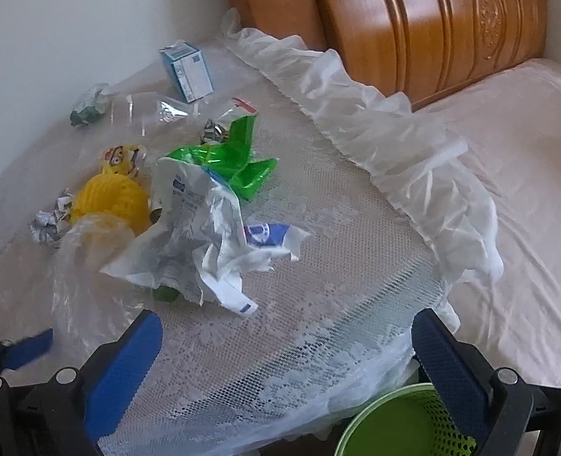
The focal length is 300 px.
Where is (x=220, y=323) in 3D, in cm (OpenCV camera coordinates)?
(-4.3, 6.8, 20.5)

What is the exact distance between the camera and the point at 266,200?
0.256 m

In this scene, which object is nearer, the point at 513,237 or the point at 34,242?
the point at 34,242

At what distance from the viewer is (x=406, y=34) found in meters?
0.539

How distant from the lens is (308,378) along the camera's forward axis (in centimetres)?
19.1

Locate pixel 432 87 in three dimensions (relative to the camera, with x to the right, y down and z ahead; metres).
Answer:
(0.416, -0.388, 0.691)

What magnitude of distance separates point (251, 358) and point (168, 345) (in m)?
0.065

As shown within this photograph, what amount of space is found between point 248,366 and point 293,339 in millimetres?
35

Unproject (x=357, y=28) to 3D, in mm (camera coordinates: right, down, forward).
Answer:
(151, -395, 491)

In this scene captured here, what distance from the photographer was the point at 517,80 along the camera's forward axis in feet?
2.492

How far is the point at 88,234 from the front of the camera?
18.6 cm

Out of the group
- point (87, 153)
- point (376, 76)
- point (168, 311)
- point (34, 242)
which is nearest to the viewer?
point (168, 311)

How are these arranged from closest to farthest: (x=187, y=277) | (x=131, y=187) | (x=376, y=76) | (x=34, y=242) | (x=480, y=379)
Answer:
(x=480, y=379), (x=187, y=277), (x=131, y=187), (x=34, y=242), (x=376, y=76)

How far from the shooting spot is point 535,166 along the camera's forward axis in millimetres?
575

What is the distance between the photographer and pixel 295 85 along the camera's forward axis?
1.090 feet

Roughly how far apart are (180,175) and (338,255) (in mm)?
123

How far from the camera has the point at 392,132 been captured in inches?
9.91

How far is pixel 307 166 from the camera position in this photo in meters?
0.269

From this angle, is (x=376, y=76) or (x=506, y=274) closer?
(x=506, y=274)

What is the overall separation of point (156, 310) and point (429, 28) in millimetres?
788

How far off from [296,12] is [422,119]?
38.5cm

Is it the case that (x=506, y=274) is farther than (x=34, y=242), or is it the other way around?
(x=506, y=274)

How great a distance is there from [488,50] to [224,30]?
32.72 inches
